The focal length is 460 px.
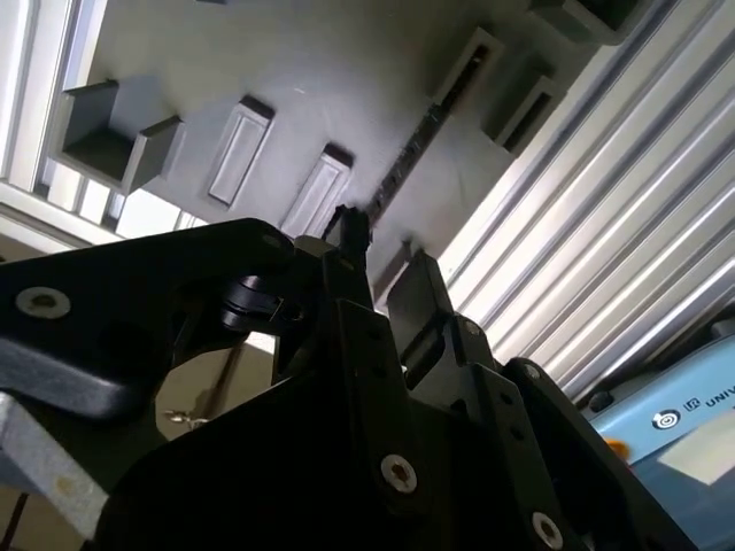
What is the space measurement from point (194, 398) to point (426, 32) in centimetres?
41.2

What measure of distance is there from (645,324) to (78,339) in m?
0.329

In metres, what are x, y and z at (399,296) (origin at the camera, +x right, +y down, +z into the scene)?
(0.011, 0.007, 0.151)

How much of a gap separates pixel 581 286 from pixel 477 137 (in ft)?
0.405

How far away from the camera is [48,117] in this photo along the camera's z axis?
0.240m

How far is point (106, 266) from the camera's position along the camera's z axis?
0.077 meters

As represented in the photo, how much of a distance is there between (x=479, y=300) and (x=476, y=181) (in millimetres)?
83

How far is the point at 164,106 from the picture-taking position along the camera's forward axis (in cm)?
22.9

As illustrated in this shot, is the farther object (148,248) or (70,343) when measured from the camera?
(148,248)

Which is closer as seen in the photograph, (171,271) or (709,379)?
(171,271)

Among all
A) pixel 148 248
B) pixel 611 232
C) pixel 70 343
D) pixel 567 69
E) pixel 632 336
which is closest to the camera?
pixel 70 343

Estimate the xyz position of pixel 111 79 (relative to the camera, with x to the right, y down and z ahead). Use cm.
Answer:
(-12.7, -9.7, 22.4)

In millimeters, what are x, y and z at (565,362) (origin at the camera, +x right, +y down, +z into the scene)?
(140, 62, 318)

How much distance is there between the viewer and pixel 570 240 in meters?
0.272

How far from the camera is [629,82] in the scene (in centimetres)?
22.7

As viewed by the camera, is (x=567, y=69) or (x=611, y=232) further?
(x=611, y=232)

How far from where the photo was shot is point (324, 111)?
0.751 ft

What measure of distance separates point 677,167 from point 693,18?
73mm

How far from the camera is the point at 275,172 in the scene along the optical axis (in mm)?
244

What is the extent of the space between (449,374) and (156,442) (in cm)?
6.3

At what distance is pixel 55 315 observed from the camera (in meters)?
0.065

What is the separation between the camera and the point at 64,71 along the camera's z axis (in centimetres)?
22.8

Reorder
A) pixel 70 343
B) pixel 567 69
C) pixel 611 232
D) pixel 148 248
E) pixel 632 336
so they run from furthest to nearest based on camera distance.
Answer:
1. pixel 632 336
2. pixel 611 232
3. pixel 567 69
4. pixel 148 248
5. pixel 70 343
